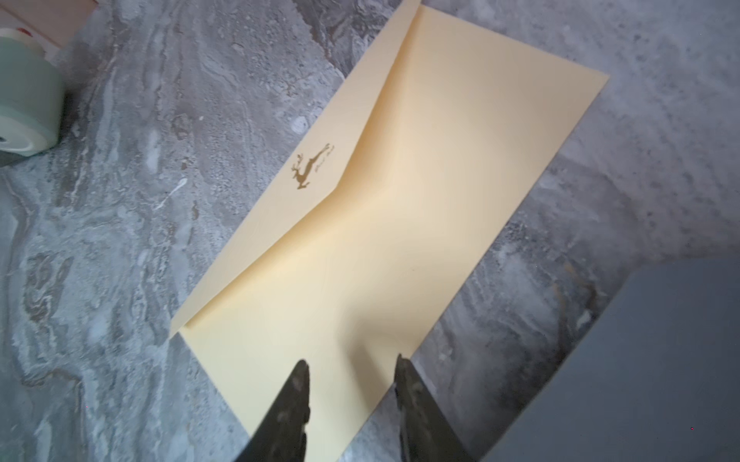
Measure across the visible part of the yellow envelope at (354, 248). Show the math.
Real size ≈ 21.8 cm
Endpoints: (236, 415), (505, 37)
Size in pixels = √((505 − 236)² + (415 − 37)²) = 464 px
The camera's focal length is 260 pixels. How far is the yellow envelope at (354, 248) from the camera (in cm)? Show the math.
Depth = focal length × real size ÷ size in pixels = 260 × 21.8 ÷ 464 = 12.2 cm
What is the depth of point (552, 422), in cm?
9.2
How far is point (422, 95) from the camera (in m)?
0.13
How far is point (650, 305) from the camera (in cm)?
9.2
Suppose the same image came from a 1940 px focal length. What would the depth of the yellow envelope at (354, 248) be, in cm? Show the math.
Depth = focal length × real size ÷ size in pixels = 1940 × 21.8 ÷ 464 = 91.1 cm
